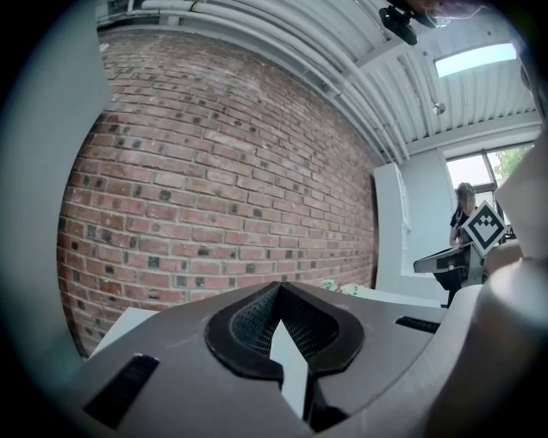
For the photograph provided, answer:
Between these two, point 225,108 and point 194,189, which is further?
point 225,108

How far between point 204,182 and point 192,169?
0.228 ft

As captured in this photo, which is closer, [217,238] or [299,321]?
[299,321]

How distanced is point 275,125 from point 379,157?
219.8 cm

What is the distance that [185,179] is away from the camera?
1.374 feet

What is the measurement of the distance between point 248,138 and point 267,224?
421mm

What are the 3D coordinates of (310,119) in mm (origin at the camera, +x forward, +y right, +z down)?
(822, 272, -756)

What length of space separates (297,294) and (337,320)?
0.034 m

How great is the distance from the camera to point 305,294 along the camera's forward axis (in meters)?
0.081

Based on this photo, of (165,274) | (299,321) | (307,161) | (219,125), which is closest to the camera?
(299,321)

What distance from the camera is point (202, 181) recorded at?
0.451 metres

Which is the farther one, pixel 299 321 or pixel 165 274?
pixel 165 274

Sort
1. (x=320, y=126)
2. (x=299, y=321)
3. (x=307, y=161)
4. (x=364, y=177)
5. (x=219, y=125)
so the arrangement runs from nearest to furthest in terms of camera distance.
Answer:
(x=299, y=321) < (x=219, y=125) < (x=307, y=161) < (x=320, y=126) < (x=364, y=177)

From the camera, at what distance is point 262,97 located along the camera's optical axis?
2.033ft

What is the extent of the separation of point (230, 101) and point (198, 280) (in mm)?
831

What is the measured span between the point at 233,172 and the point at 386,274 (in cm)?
152.7

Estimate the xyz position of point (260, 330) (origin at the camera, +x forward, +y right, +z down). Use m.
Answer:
(0.076, -0.010, 0.079)

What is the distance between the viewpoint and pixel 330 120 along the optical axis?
98.4cm

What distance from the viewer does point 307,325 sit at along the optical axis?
0.228ft

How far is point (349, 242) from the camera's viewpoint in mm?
906

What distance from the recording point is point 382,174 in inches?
44.79

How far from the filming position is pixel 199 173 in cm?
44.5

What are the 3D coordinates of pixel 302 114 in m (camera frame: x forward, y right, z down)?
(0.783, 0.204, -0.756)
